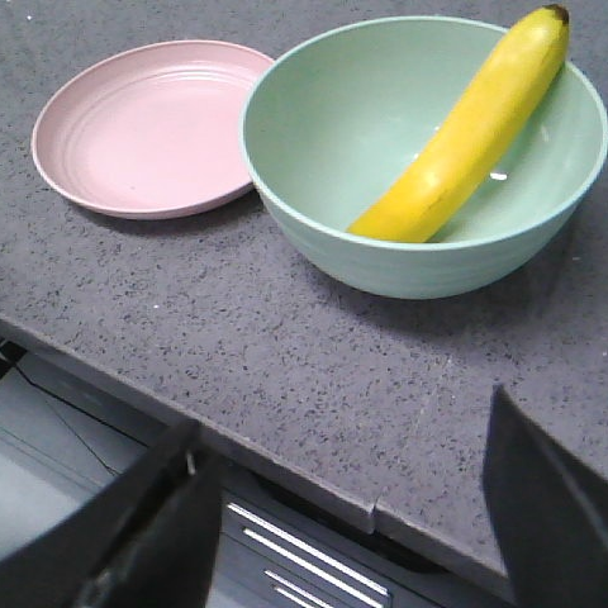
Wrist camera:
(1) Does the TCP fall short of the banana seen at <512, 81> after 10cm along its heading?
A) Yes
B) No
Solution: A)
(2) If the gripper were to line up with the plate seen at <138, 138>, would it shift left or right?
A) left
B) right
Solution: A)
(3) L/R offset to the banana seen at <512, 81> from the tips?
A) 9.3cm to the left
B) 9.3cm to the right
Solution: B)
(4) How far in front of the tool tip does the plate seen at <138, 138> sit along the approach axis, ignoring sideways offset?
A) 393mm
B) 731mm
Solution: A)
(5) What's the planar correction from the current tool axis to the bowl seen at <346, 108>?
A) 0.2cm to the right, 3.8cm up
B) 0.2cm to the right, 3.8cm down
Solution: A)
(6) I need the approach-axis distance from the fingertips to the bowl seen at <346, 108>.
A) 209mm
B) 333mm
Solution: B)
